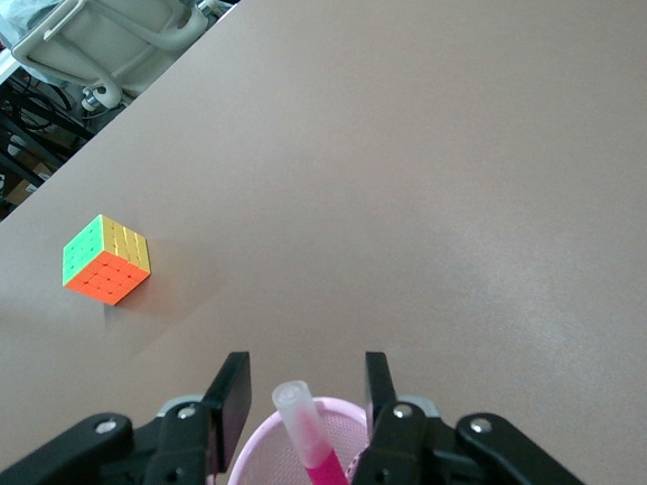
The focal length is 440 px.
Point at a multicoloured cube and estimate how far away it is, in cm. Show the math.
Location: (104, 264)
Opposite edges: (69, 243), (141, 281)
Span in pixels = √((141 − 69)² + (281 − 243)²) = 81 px
Real span ≈ 8.5 cm
Depth = focal length × real span / span in pixels = 440 × 8.5 / 81 = 46.2 cm
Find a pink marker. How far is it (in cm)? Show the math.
Location: (293, 403)
Opposite edges: (294, 447), (326, 433)
Span in pixels = √((326 − 294)² + (447 − 433)²) = 35 px
Real span ≈ 1.4 cm
Depth = focal length × real span / span in pixels = 440 × 1.4 / 35 = 17.6 cm
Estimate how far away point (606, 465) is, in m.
0.204
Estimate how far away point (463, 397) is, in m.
0.250
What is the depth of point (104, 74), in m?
1.322
